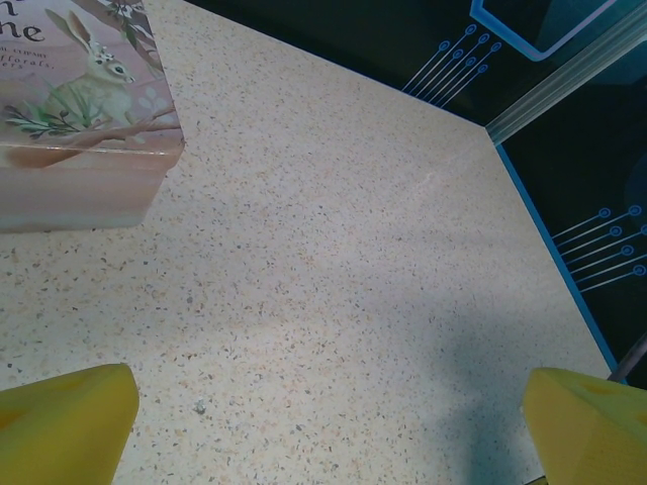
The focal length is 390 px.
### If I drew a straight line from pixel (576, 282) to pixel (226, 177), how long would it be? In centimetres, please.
67.3 cm

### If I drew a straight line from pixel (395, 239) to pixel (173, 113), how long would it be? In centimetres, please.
28.3 cm

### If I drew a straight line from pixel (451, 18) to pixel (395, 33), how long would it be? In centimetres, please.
8.5 cm

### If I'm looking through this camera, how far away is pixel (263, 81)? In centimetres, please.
44.4 cm

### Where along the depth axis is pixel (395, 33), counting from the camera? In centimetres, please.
57.5 cm

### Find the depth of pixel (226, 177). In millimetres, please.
347 mm

